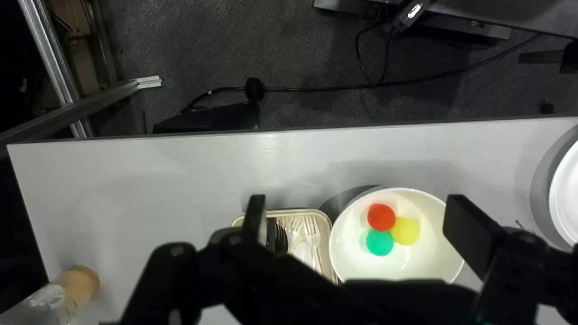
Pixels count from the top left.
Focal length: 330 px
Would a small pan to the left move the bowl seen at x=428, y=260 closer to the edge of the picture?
yes
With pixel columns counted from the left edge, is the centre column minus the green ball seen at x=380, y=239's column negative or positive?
negative
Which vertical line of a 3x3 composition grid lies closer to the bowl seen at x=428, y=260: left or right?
right
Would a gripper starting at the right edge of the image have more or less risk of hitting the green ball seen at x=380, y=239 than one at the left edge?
more
